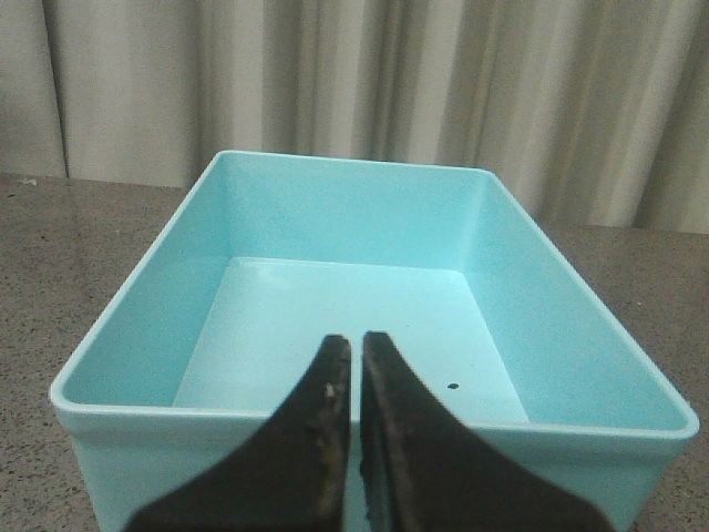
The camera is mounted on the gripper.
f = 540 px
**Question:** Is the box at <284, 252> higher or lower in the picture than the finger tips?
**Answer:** In the picture, the box at <284, 252> appears higher than the finger tips.

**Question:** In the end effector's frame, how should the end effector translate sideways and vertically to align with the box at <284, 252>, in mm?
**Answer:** To line the gripper up with the box at <284, 252> in its own frame, it should move 60 millimetres to the left and 112 millimetres down.

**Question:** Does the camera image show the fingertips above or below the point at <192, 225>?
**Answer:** In the camera image, the fingertips are below the point at <192, 225>.

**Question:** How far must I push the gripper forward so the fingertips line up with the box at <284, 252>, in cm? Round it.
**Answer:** The forward distance from the fingertips along the approach axis to the box at <284, 252> is 37 centimetres.

